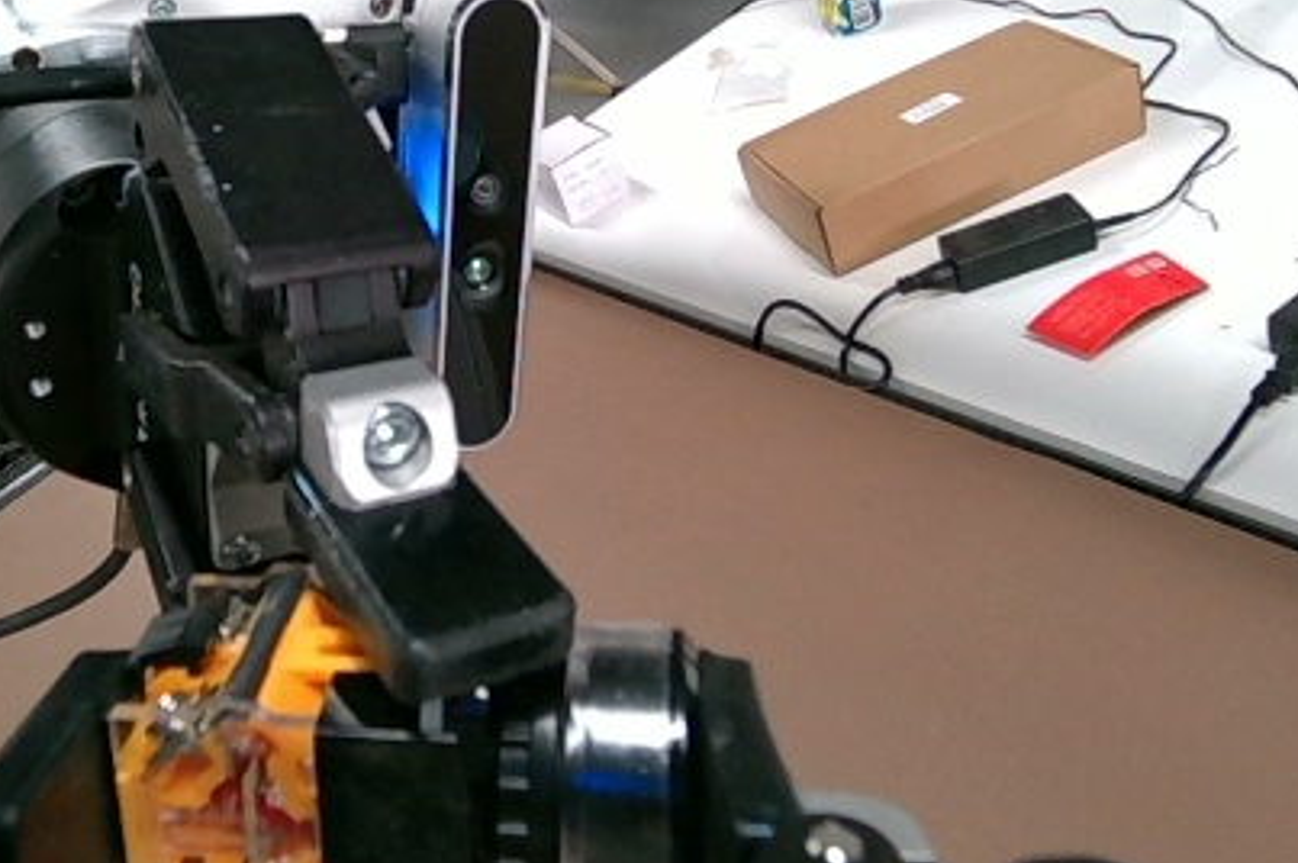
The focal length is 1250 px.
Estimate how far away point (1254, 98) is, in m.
1.039
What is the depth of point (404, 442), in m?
0.158
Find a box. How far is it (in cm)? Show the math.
Location: (938, 143)
Edge pixels: (772, 217), (1126, 60)
Size in the image = √((1126 − 772)² + (217 − 60)²) = 387 px
Physical size ≈ 32.0 cm
Depth = focal length × physical size / size in the image = 1250 × 32.0 / 387 = 103.4 cm
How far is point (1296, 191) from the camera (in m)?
0.921
